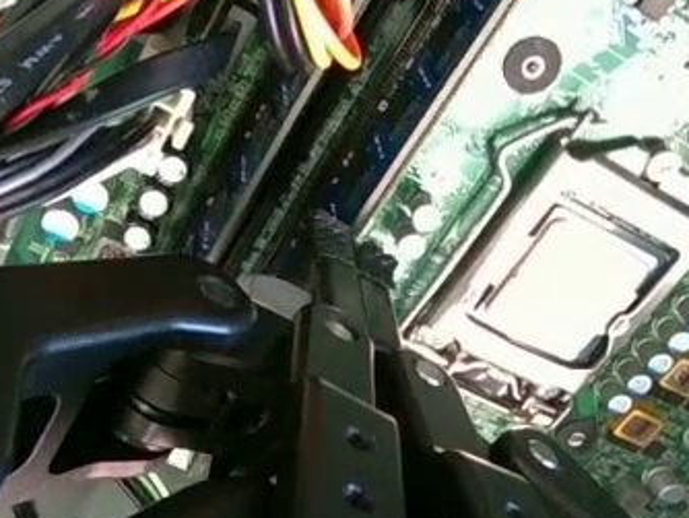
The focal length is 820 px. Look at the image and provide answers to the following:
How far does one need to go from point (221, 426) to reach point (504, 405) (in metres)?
0.121

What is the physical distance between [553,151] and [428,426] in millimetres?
90

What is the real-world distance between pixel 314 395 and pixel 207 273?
3.0 cm

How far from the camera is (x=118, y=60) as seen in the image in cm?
12.3

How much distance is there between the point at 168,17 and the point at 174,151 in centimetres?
3.7

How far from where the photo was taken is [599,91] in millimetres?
177

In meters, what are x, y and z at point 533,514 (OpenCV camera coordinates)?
(0.021, 0.029, 0.093)

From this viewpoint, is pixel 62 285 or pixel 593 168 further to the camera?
pixel 593 168

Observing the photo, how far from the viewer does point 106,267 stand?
0.104 meters

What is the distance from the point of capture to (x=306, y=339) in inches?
4.43

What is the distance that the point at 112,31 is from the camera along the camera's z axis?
0.358 ft

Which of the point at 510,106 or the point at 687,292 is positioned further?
the point at 687,292

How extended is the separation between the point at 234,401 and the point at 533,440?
0.046 m

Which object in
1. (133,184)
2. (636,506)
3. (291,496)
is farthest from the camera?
(636,506)

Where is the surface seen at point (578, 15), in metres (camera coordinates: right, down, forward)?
(0.045, -0.047, 0.169)

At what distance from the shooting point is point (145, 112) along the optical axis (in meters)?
0.140

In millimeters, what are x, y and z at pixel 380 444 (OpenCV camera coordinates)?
(4, 21, 93)

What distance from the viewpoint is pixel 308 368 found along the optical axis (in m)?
0.104

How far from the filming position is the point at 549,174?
7.15 inches

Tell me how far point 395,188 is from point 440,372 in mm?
62

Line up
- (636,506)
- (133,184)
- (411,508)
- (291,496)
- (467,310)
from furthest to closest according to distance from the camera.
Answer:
(636,506), (467,310), (133,184), (411,508), (291,496)

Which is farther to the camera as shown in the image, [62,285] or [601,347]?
[601,347]

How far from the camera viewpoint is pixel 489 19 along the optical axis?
164 millimetres
